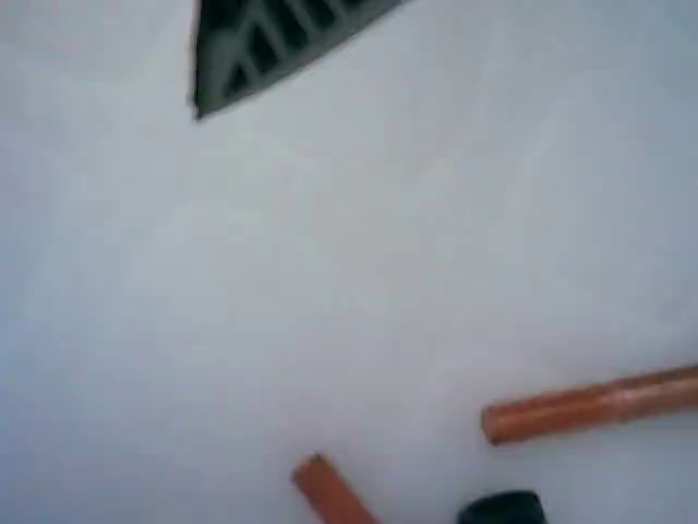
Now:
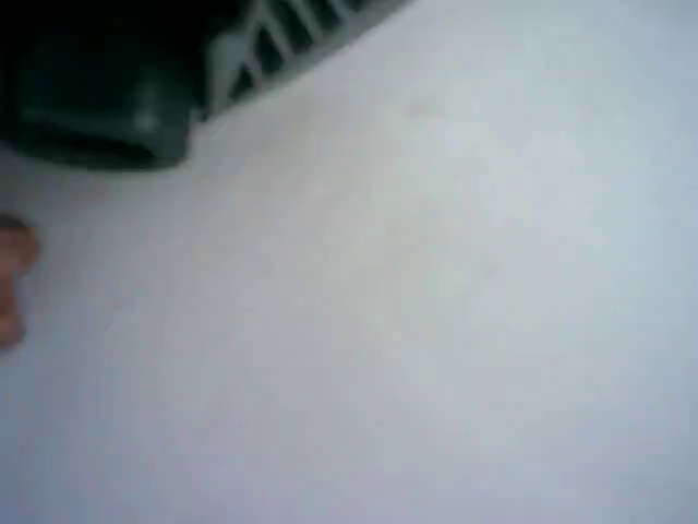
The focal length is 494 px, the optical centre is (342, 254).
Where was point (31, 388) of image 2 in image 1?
out of view
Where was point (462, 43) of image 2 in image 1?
out of view
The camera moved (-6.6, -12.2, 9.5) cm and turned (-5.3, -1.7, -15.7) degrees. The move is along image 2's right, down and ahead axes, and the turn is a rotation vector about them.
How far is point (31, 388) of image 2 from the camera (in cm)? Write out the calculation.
Match in image 1: out of view, so can't triangulate
Depth ≈ 15.4 cm
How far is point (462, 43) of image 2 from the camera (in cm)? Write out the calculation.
Match in image 1: out of view, so can't triangulate
Depth ≈ 14.4 cm
